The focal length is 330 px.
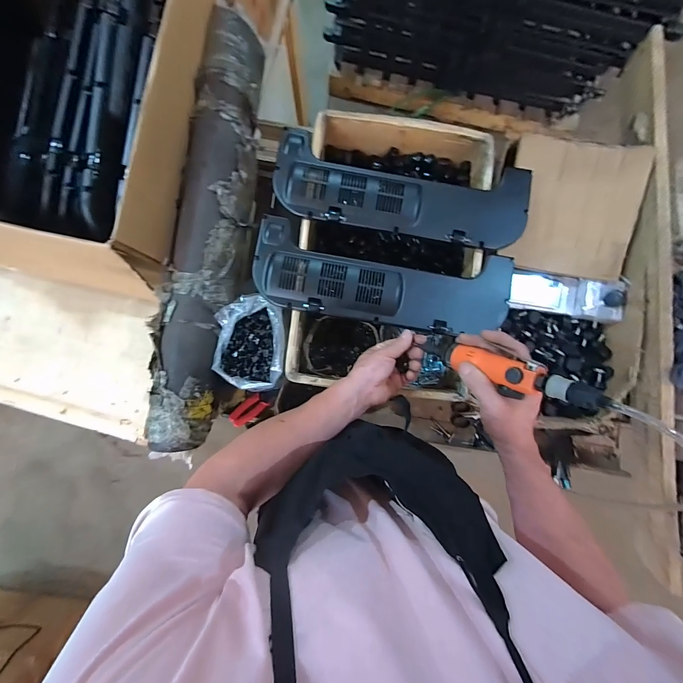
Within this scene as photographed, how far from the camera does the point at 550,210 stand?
0.682 m

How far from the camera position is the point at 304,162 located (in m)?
0.615

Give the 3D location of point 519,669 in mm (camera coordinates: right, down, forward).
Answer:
(116, 214, 215)

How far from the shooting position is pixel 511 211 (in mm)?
620

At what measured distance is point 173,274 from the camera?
2.016 ft

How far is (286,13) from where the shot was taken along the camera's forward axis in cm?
88.7

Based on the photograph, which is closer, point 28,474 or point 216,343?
point 216,343

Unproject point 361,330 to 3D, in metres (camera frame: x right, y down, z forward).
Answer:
(0.045, -0.026, 0.755)

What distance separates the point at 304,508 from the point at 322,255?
0.424 m

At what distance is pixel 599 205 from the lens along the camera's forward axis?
2.243ft

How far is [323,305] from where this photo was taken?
1.976 ft

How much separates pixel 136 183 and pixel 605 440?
1.188 m

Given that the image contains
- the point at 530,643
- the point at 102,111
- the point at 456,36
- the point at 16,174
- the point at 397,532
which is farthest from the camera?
the point at 456,36

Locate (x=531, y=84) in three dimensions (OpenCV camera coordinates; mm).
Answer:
(831, -1123, 1437)

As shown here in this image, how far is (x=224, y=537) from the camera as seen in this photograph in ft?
1.003

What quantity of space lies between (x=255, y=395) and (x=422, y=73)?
4.999 feet

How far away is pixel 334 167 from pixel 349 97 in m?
1.147

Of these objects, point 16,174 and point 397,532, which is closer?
point 397,532

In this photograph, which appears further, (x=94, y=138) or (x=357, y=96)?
(x=357, y=96)

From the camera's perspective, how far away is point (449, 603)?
25.8cm

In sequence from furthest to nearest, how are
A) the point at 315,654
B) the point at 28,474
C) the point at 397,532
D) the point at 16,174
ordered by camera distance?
the point at 28,474
the point at 16,174
the point at 397,532
the point at 315,654

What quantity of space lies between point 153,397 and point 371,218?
20.53 inches

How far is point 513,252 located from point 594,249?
16.3cm
